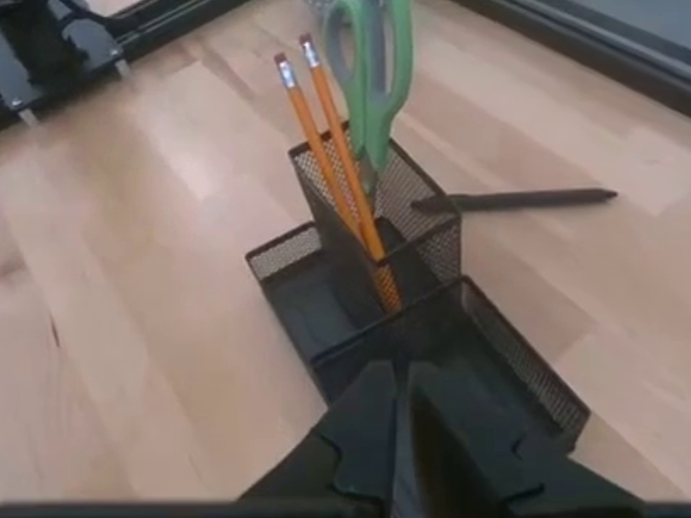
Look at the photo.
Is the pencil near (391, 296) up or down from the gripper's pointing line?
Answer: down
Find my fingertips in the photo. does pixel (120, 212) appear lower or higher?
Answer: higher
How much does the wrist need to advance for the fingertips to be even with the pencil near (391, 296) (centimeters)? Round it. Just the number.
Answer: 19
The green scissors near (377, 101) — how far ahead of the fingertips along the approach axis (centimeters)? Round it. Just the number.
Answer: 24
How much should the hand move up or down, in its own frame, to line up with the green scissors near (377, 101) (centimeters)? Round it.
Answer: up: 5
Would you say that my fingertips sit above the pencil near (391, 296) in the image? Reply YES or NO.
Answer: NO
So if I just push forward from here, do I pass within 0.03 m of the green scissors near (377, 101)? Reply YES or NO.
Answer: NO
